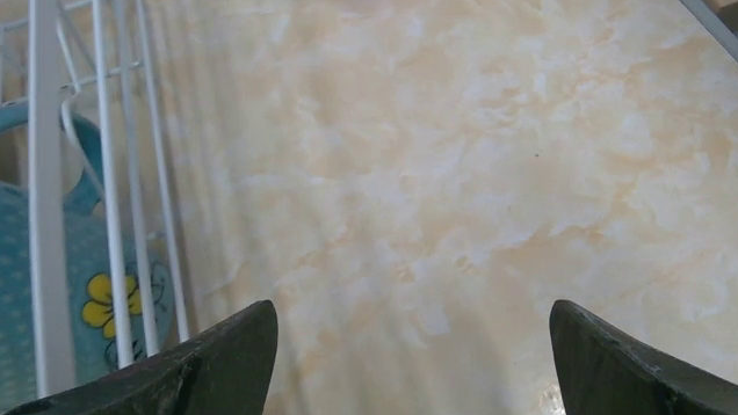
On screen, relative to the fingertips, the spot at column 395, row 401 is lower.
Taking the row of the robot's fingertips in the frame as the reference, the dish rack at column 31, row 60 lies above it.
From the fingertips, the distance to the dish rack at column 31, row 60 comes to 14 cm.
